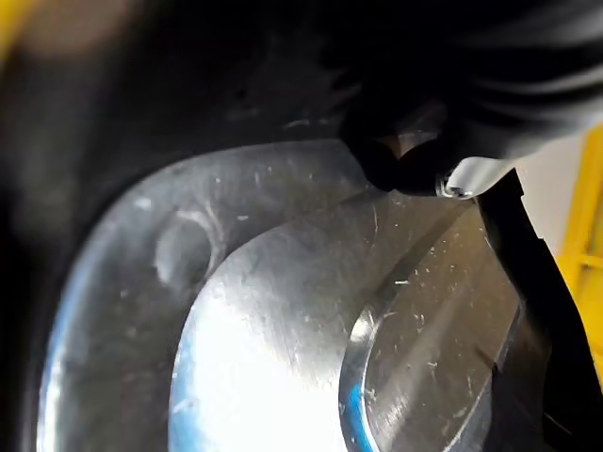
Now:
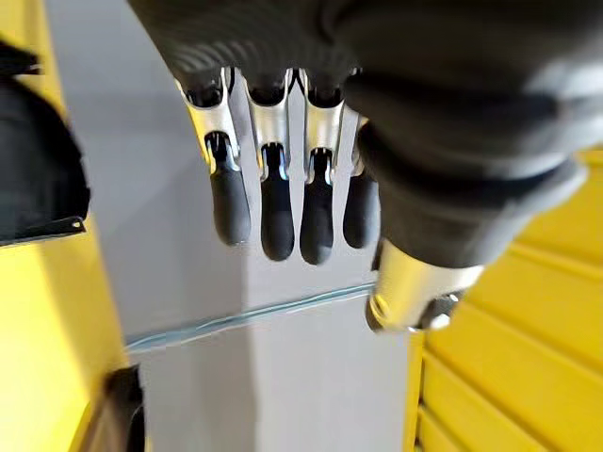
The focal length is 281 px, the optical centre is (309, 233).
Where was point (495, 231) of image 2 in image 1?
moved
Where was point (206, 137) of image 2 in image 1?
moved
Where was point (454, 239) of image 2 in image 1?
on the gripper
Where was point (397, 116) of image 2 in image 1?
on the gripper
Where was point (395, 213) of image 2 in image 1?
on the gripper
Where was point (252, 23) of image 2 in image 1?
on the gripper
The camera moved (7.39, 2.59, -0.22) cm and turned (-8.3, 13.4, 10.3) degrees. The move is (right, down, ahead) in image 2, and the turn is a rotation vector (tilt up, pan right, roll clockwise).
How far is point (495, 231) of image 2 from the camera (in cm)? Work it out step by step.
Match in image 1: it moved, so can't triangulate
Estimated depth ≈ 6.6 cm
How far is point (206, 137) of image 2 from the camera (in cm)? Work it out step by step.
Match in image 1: it moved, so can't triangulate
Estimated depth ≈ 12.4 cm
